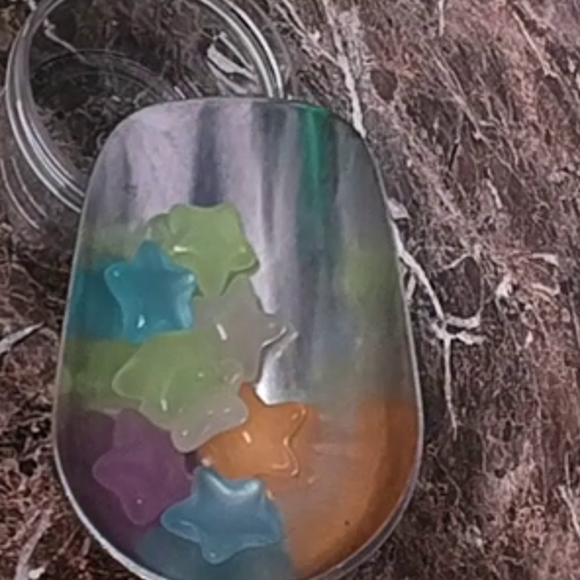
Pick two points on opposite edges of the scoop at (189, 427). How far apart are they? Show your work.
Physical span: about 5.8 cm
Opposite edges: (55, 427), (420, 427)
Span in pixels = 420 - 55 = 365 px
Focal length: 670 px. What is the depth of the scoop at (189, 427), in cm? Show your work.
Distance = focal length * physical span / span in pixels = 670 * 5.8 / 365 = 10.6 cm
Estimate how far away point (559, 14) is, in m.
0.37
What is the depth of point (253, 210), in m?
0.12
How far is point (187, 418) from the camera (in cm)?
10.3
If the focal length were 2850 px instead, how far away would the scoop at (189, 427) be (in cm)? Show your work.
Distance = focal length * physical span / span in pixels = 2850 * 5.8 / 365 = 45.3 cm
